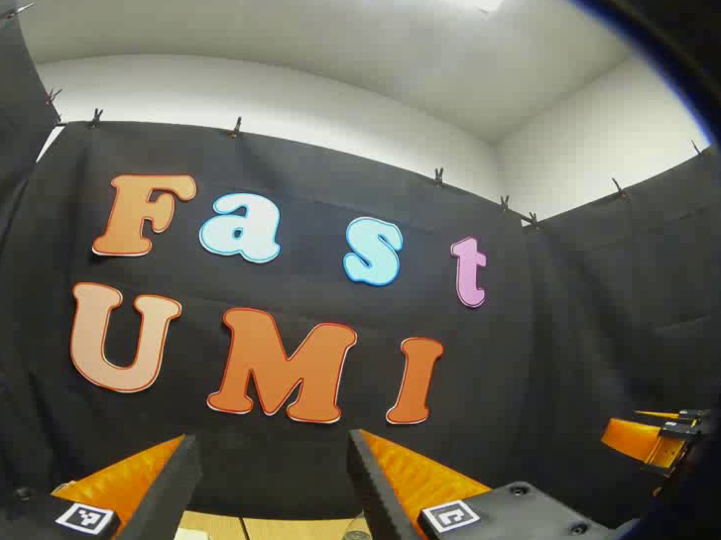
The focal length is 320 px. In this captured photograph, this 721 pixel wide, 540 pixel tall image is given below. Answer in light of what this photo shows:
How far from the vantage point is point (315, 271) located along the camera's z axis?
2.897 ft

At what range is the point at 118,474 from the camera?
0.077 meters

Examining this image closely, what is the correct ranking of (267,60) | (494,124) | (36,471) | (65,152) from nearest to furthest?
1. (36,471)
2. (65,152)
3. (267,60)
4. (494,124)

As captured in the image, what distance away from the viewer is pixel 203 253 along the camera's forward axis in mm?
777

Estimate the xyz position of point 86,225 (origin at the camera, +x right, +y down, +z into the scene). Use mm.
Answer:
(-776, -174, 661)

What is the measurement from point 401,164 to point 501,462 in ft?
6.882

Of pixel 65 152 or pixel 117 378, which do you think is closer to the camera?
pixel 117 378

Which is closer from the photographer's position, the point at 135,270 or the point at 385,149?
the point at 135,270

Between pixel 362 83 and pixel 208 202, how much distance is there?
2.365m

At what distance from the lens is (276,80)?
2.111 m

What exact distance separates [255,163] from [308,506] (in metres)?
1.249

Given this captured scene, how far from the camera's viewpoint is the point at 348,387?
785 millimetres

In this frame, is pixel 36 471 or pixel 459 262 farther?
pixel 459 262

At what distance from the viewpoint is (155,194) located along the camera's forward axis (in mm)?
800

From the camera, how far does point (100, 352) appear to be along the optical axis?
22.10 inches

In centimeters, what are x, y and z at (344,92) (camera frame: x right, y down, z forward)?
(-0.8, -171.3, 233.2)

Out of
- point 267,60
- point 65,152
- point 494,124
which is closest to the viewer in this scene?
point 65,152

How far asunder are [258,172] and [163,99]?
1589 millimetres

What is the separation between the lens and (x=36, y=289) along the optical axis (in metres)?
0.521

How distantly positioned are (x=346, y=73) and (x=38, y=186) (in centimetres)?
259.3

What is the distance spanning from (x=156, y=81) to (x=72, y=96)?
73.9 cm

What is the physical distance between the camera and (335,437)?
2.396 ft

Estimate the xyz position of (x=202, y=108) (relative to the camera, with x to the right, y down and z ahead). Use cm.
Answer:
(-97.6, -131.6, 173.8)
